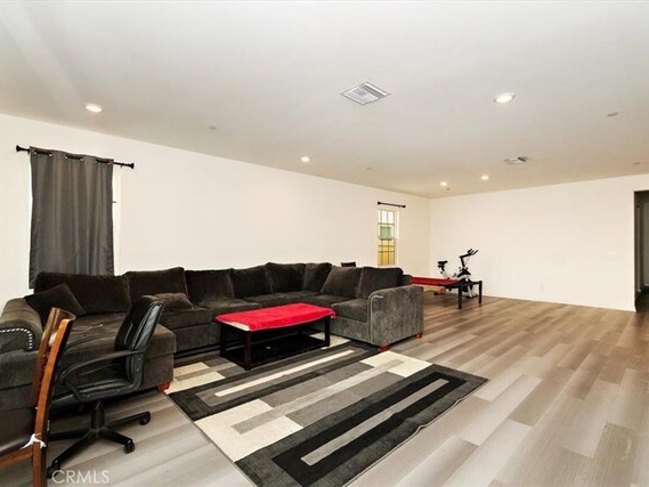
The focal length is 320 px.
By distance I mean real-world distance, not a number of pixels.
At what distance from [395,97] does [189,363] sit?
349 centimetres

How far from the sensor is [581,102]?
9.68ft

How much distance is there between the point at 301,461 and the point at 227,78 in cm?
287

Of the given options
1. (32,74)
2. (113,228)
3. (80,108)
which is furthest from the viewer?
(113,228)

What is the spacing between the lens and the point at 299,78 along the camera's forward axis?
262 centimetres

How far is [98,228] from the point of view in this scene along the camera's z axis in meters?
4.07

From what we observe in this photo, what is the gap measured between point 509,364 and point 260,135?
3.97 meters

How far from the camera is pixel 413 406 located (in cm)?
255

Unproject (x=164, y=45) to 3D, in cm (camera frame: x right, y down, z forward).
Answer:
(-110, -137, 221)

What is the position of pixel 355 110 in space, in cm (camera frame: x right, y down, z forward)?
(32, -137, 325)

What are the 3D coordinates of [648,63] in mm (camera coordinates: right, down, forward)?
(2430, -1351, 2305)

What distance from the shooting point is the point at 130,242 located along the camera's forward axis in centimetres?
436

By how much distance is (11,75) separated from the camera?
106 inches

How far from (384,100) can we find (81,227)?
387 cm

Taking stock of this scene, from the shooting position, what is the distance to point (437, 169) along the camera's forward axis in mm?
5772

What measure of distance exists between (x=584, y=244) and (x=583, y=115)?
15.1ft

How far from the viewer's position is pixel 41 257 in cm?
374

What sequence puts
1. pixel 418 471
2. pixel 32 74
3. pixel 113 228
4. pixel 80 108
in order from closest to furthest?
1. pixel 418 471
2. pixel 32 74
3. pixel 80 108
4. pixel 113 228

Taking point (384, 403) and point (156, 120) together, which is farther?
point (156, 120)

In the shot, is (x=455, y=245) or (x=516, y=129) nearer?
(x=516, y=129)

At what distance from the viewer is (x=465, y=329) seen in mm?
4819

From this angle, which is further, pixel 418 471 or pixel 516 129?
pixel 516 129

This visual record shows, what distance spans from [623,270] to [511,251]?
82.5 inches
